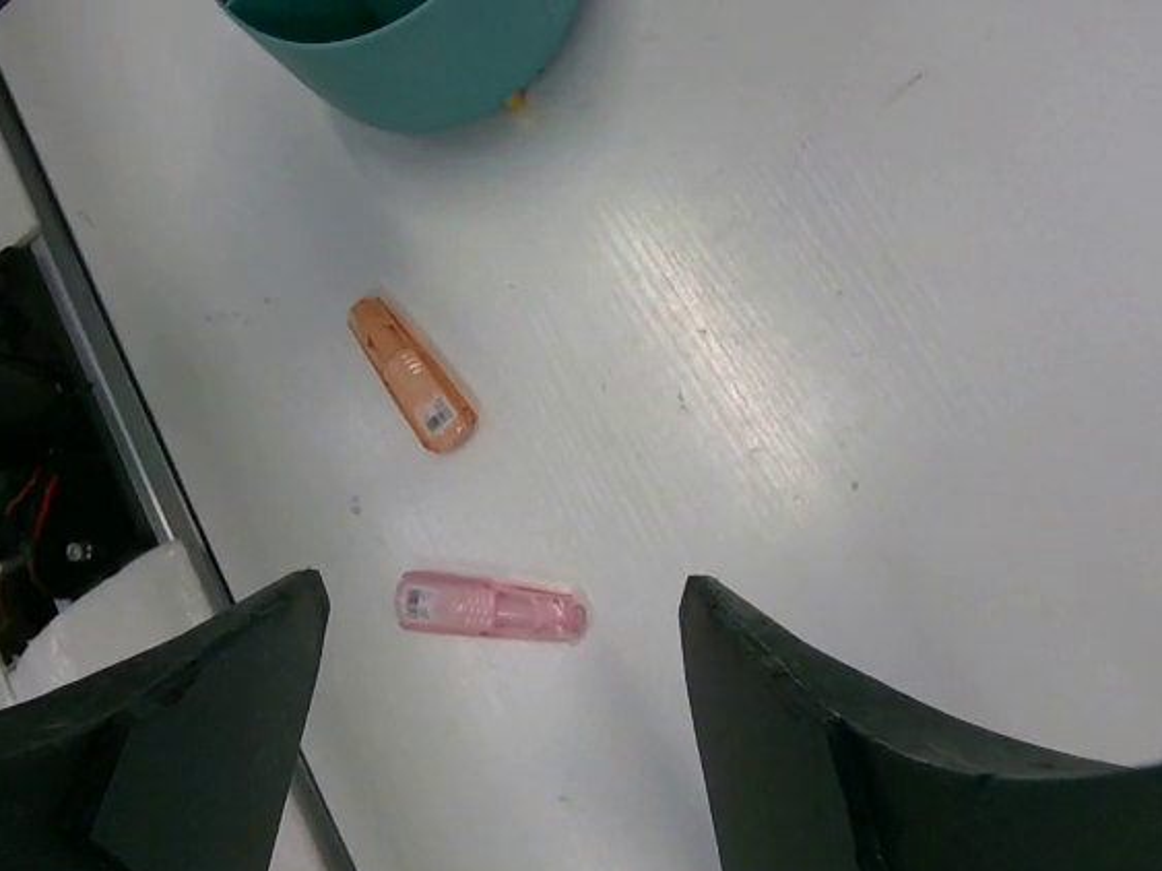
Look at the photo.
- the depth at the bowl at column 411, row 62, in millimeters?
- 311mm
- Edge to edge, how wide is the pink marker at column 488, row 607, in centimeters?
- 2.5cm
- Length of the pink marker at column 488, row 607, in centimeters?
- 8.7cm
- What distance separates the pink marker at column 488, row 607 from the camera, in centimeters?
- 35.3cm
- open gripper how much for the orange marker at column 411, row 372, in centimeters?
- 2.7cm
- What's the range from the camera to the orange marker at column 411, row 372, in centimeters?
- 37.1cm
